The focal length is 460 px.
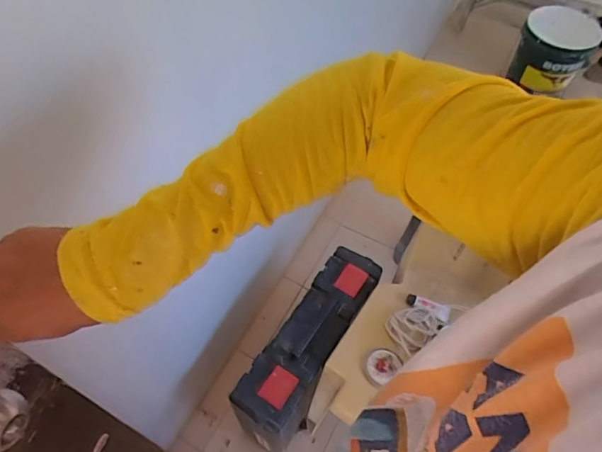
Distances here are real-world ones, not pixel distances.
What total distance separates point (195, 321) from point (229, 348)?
0.165 meters

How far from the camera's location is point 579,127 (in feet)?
0.789

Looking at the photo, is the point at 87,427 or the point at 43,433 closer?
the point at 43,433

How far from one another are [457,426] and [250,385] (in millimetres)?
917

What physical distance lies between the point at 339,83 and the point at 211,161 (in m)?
0.110

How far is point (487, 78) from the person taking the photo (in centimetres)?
30.6

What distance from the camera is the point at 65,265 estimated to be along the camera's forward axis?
0.961 ft

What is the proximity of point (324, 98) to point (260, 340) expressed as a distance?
4.550 feet

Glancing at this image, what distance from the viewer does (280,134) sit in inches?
12.59

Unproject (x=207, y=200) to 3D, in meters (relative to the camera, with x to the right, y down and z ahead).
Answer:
(-0.062, -0.017, 0.306)

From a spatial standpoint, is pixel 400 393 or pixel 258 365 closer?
pixel 400 393

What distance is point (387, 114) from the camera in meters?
0.319

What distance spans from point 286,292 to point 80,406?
45.10 inches

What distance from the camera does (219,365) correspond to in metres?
1.513

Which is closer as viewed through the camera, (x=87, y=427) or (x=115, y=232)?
(x=115, y=232)

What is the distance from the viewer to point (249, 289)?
1.652m

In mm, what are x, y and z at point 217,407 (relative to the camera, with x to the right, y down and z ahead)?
(-268, 580, 1459)

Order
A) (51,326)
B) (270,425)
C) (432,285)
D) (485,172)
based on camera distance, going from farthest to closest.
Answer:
(432,285)
(270,425)
(51,326)
(485,172)

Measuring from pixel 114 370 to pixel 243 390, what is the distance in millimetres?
575

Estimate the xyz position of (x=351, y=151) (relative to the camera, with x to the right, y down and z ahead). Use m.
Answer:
(0.037, -0.054, 0.330)

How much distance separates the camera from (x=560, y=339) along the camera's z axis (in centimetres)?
21.6

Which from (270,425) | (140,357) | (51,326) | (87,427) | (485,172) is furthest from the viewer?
(140,357)

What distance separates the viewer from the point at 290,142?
1.052 feet
